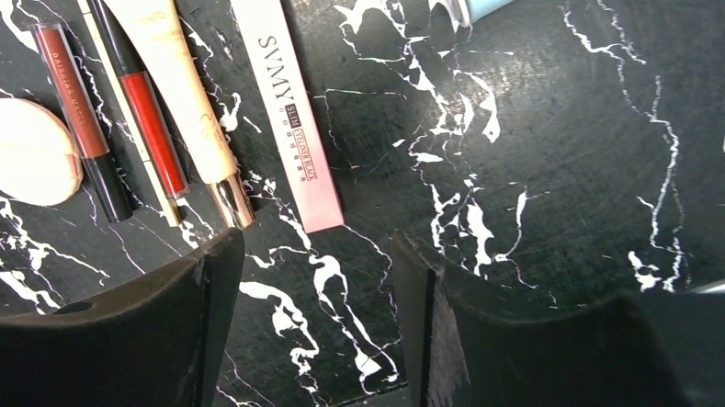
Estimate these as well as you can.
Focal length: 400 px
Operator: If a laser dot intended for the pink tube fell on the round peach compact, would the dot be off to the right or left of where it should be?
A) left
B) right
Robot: A) left
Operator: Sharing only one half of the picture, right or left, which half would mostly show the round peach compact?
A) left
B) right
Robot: A) left
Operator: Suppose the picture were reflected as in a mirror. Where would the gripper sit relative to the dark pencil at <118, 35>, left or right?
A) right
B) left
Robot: B) left
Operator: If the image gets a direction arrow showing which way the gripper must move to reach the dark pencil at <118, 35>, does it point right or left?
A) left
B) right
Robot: A) left
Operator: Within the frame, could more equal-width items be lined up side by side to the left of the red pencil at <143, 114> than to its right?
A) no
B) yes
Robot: A) no
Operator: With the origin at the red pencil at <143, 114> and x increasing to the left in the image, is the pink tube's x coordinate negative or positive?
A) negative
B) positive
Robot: A) negative
